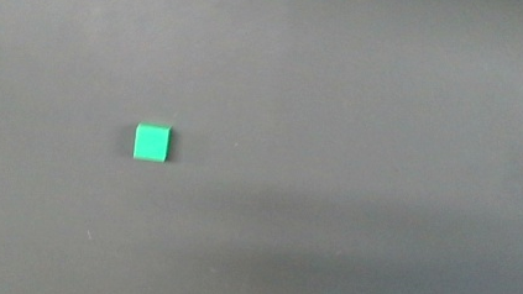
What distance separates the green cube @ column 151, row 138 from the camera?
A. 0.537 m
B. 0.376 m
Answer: A.
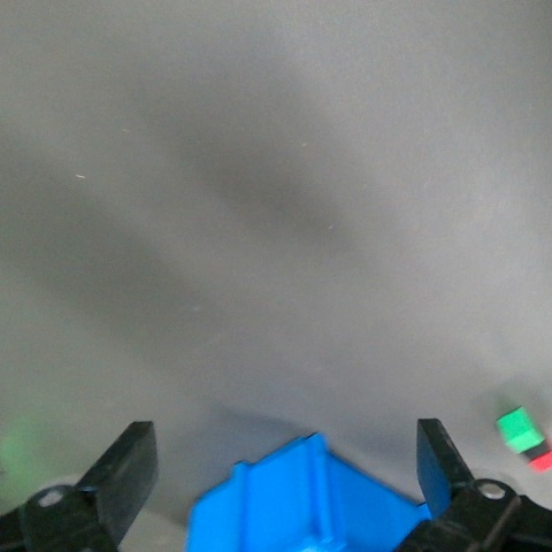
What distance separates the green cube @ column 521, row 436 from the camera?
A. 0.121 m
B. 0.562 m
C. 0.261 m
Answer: B.
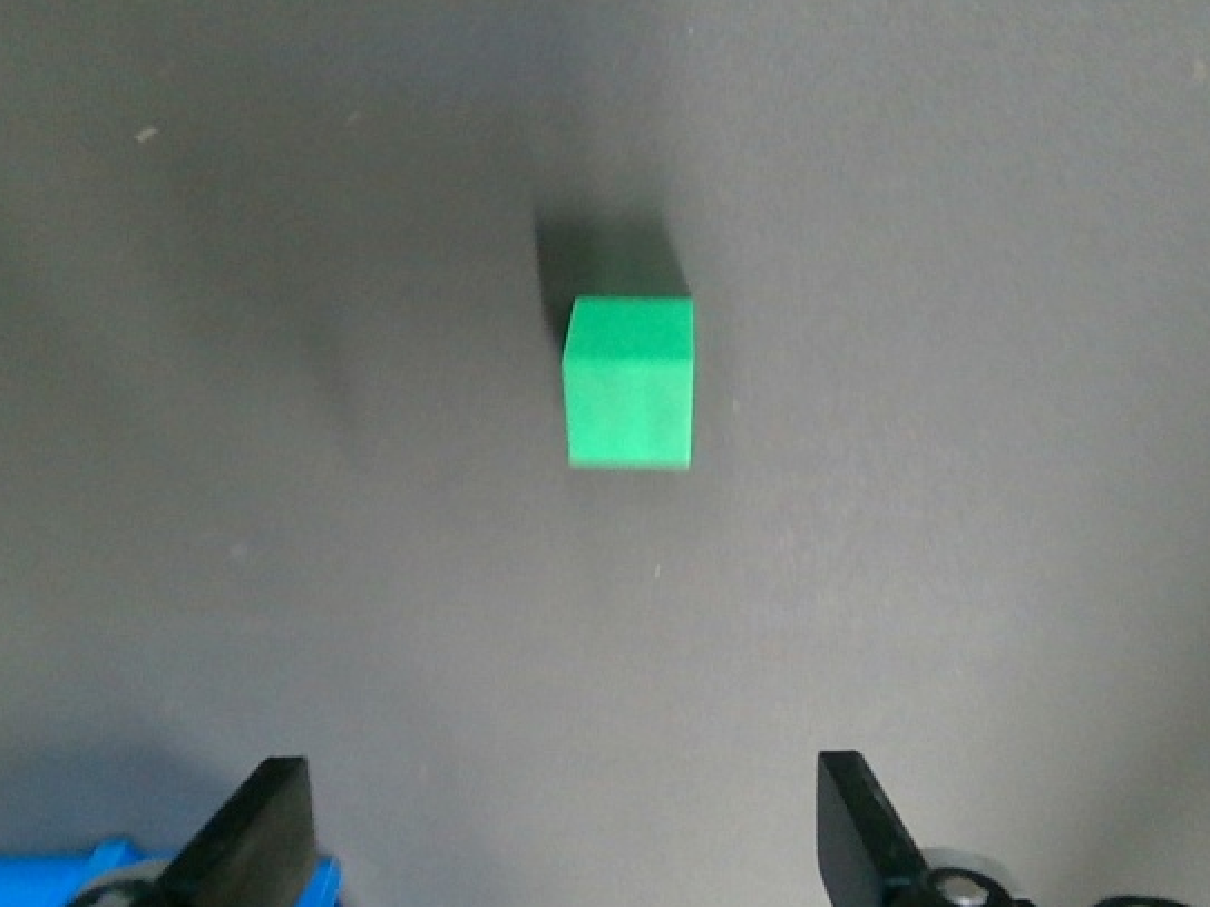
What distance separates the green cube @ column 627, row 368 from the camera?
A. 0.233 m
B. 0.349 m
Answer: A.
